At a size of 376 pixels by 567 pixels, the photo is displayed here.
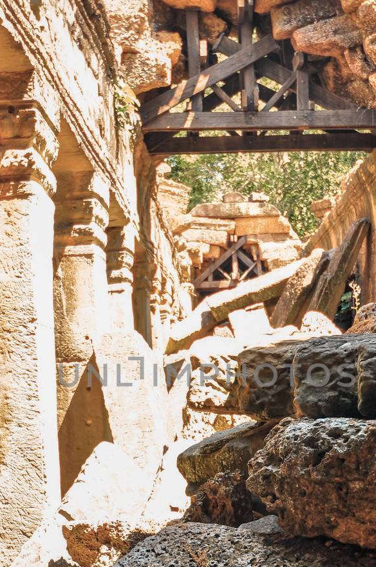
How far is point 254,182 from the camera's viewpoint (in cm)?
2227

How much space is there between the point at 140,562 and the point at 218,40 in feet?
27.2

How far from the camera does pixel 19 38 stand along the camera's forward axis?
423cm

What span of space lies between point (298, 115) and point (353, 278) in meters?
2.92

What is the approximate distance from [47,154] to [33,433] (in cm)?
166

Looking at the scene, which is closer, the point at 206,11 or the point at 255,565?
the point at 255,565

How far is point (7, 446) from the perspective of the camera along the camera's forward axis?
430 cm

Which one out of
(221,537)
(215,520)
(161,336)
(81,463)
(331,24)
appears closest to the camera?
(221,537)

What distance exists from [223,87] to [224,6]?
4.11 ft

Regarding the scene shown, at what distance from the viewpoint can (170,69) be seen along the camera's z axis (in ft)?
29.0

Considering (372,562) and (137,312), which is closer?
(372,562)

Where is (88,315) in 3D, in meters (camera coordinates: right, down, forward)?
(-0.82, 0.27, 6.40)

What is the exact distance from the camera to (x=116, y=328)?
6.83 meters

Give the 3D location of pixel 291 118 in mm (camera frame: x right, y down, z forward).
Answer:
(1160, -1832, 8916)

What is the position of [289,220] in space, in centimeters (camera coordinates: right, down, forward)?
(280, -173, 2166)

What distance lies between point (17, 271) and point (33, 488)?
1.22 metres

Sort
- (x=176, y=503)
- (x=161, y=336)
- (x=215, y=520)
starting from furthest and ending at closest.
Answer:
(x=161, y=336), (x=176, y=503), (x=215, y=520)

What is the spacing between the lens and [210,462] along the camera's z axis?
131 inches

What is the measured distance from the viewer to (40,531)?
155 inches

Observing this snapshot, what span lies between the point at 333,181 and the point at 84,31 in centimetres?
1545

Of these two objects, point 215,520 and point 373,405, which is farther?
point 215,520

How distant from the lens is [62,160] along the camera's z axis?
6.02m

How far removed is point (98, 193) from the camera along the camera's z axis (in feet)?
21.1
